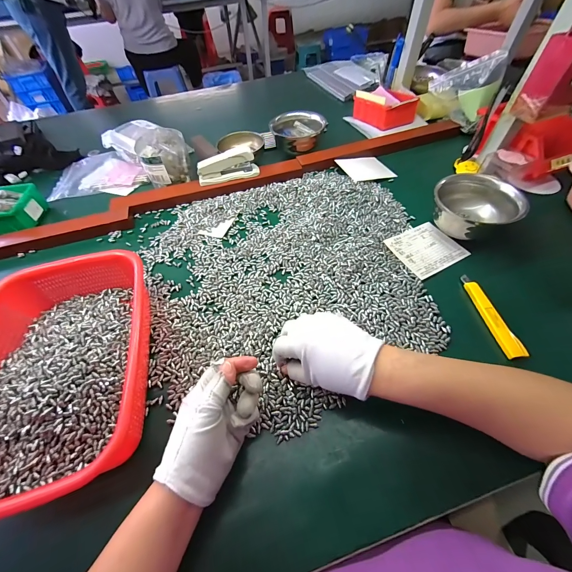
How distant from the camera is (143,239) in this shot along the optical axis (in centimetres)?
49.2

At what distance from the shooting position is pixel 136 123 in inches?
25.42

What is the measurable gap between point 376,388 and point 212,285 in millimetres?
277

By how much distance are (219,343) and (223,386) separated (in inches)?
4.36

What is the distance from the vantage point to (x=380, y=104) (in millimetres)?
614

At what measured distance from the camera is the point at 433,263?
421 mm

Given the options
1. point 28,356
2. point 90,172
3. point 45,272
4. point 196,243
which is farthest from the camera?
point 90,172

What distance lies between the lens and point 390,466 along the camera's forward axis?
0.277 metres

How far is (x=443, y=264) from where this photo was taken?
0.418 meters

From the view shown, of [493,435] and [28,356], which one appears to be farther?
[28,356]

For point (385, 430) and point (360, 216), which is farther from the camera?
point (360, 216)

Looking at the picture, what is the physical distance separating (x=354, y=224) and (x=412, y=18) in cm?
51.2

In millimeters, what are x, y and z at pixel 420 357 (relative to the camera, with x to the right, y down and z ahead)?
(132, 71, 259)

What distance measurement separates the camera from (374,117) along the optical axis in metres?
0.643

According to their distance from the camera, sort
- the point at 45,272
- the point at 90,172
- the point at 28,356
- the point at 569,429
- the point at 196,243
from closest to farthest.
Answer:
the point at 569,429, the point at 28,356, the point at 45,272, the point at 196,243, the point at 90,172

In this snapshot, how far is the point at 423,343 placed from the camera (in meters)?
0.343

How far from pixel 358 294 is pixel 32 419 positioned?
16.41 inches

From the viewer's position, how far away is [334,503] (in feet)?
0.839

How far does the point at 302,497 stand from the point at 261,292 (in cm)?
25.3

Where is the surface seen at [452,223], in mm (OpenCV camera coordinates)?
(262, -98, 418)

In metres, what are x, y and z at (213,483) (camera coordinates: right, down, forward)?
(-0.063, 0.171, 0.224)

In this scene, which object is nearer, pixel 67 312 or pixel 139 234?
pixel 67 312

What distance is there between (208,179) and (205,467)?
19.77 inches
